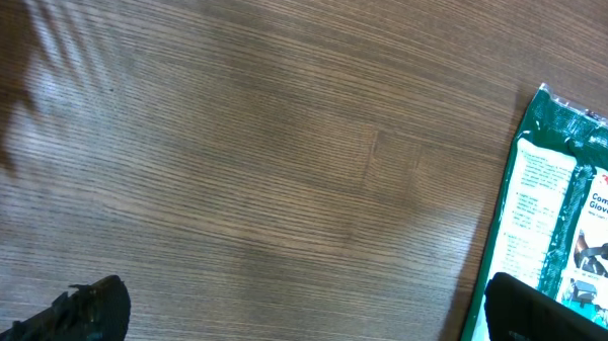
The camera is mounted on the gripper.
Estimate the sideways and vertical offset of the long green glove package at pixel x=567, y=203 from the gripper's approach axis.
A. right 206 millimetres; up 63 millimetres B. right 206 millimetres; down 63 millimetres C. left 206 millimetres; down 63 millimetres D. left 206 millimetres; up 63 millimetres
B.
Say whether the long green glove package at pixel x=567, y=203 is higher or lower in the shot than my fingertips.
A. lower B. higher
B.
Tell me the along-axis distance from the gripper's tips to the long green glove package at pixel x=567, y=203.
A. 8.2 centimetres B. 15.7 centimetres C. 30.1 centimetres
B.
